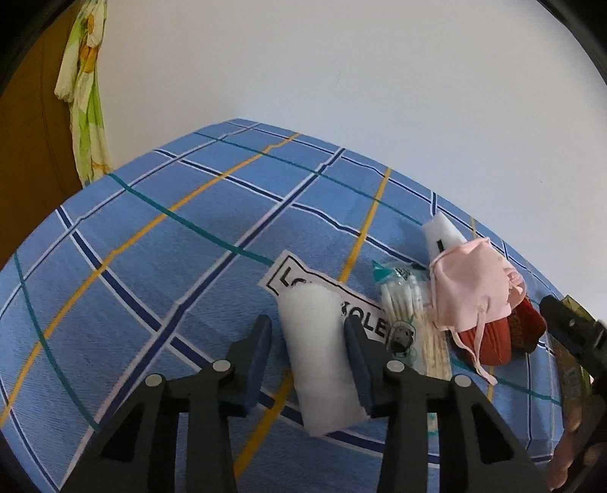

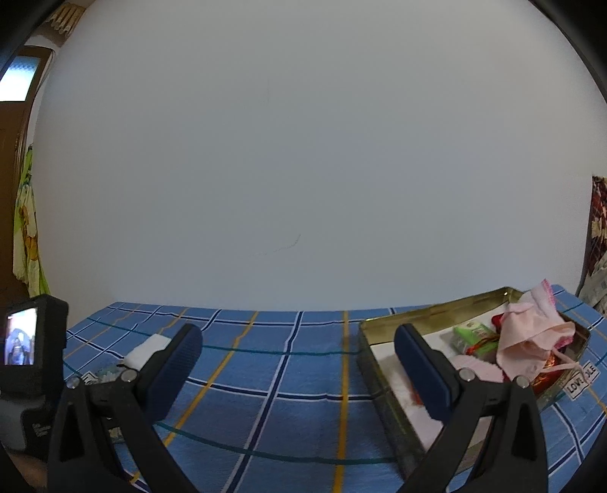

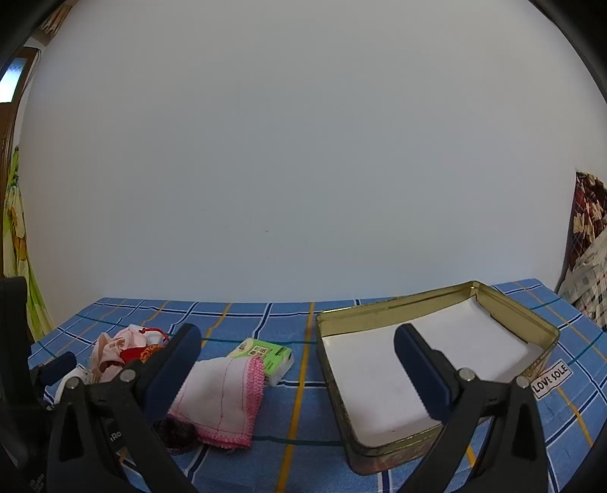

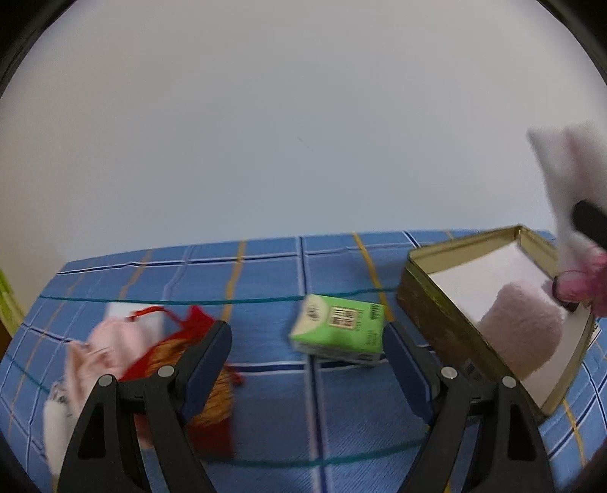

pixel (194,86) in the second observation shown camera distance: 316 mm
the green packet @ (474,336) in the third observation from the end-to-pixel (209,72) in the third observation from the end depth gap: 109 mm
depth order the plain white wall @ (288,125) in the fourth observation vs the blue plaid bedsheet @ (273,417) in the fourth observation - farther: the plain white wall
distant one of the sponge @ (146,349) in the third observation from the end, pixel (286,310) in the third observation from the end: pixel (286,310) in the third observation from the end
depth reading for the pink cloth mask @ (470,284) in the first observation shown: 110 mm
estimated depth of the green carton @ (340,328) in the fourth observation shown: 176 mm
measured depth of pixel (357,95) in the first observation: 279 mm
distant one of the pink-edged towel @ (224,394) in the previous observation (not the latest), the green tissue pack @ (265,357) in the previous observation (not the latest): the green tissue pack
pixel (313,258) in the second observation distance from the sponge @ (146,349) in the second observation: 273 mm
